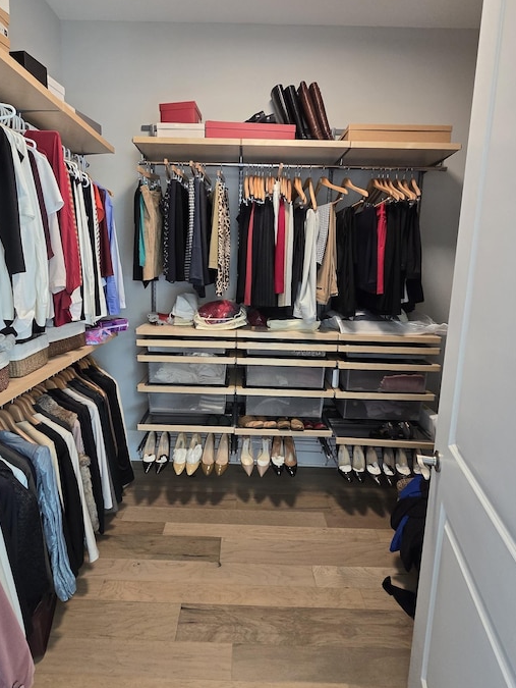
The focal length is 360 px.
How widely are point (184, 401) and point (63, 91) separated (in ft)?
5.60

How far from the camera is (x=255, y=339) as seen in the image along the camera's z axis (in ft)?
6.62

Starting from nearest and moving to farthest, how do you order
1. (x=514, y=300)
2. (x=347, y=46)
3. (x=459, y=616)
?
1. (x=514, y=300)
2. (x=459, y=616)
3. (x=347, y=46)

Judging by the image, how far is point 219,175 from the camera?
194cm

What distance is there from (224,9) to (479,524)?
8.44ft

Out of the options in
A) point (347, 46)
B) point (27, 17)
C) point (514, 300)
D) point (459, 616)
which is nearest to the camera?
point (514, 300)

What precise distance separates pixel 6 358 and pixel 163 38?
2.08 m

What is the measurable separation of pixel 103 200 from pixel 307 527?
80.4 inches

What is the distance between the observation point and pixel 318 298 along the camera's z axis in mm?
1995

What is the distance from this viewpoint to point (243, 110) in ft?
6.93

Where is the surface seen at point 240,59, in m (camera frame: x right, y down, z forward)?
(-0.11, -1.74, 2.03)

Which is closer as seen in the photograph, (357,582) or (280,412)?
(357,582)

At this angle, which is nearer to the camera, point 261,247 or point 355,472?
point 261,247

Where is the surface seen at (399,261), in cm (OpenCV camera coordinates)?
(75, -45, 192)

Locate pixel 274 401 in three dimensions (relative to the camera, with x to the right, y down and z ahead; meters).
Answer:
(0.09, 0.33, 2.20)

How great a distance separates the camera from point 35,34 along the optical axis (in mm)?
1717

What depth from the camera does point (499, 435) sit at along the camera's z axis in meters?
0.77

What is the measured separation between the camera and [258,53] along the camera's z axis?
203 cm

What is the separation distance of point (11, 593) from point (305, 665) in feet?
3.43

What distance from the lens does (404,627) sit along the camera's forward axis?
1.60 m

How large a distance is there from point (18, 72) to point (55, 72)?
1.22 m

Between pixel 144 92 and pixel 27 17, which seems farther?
pixel 144 92

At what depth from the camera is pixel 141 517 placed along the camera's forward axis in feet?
6.79
